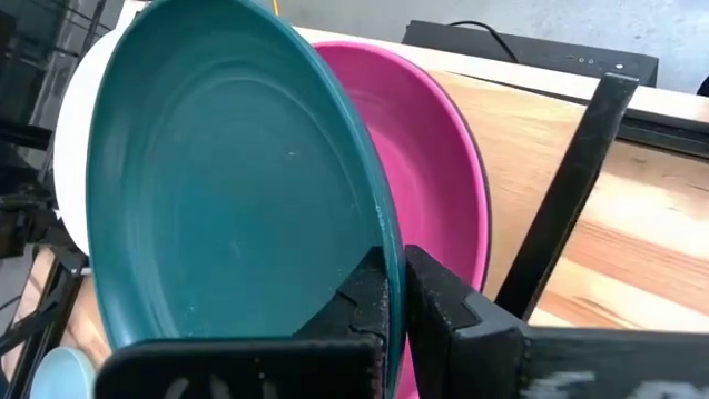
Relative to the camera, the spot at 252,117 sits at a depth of 14.4 centimeters.
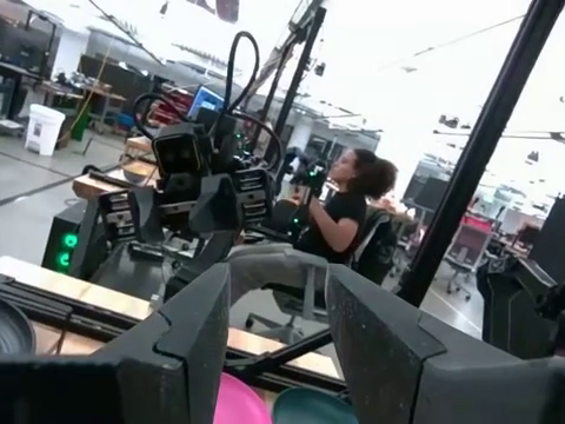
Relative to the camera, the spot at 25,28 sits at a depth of 466.2 centimeters.
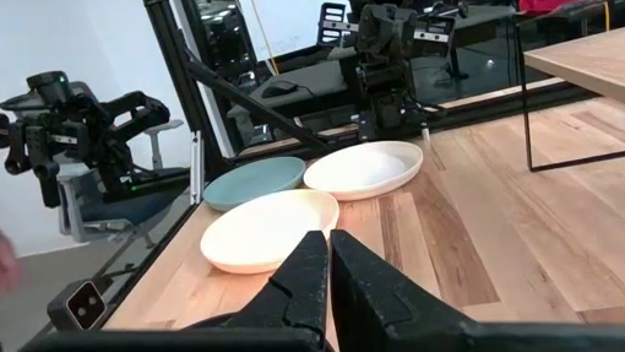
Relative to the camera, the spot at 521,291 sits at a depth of 33.4 centimeters.
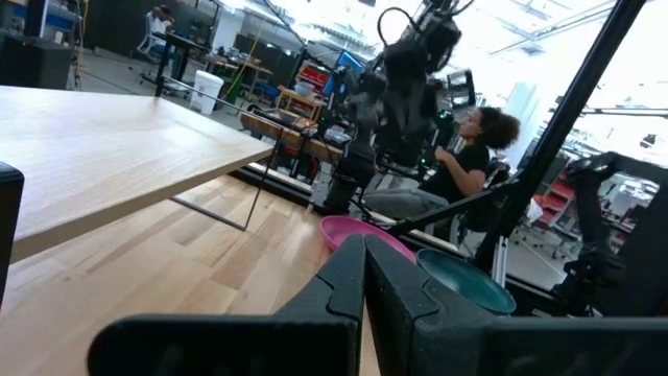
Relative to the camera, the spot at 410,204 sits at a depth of 211.4 centimeters.
